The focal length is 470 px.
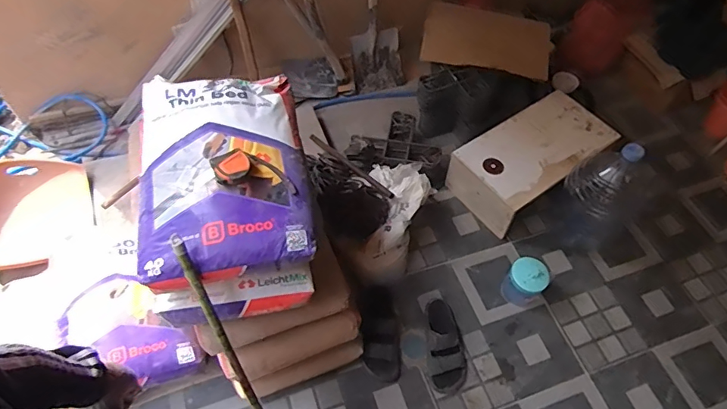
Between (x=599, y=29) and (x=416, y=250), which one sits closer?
(x=416, y=250)

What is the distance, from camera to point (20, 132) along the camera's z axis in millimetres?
2158

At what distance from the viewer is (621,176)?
157.6cm

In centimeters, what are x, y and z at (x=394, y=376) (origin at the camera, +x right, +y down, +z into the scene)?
(10.0, 56.0, 154.2)

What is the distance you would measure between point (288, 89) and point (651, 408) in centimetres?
150.9

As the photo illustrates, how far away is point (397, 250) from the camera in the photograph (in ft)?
5.303

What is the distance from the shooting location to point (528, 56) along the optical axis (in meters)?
2.025

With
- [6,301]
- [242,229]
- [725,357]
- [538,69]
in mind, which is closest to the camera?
[242,229]

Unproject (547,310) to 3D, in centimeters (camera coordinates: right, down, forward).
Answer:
(67.1, 38.4, 171.8)

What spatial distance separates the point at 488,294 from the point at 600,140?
0.798 m

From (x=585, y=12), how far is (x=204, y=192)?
7.341 feet

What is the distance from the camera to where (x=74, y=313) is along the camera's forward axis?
48.89 inches

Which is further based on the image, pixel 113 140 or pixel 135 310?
pixel 113 140

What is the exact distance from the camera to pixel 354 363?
1545 millimetres

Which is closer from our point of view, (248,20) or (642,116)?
(248,20)

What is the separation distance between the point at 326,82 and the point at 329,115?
0.217 m

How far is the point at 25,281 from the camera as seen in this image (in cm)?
151.2

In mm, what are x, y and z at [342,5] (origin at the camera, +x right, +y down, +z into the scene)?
(-93, -887, 2107)

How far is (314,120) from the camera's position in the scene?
7.276 feet

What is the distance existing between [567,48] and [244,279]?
2139mm

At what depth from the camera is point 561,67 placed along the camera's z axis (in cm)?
243.3

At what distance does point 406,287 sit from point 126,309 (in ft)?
3.071

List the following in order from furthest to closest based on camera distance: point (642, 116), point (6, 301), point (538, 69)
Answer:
point (642, 116)
point (538, 69)
point (6, 301)
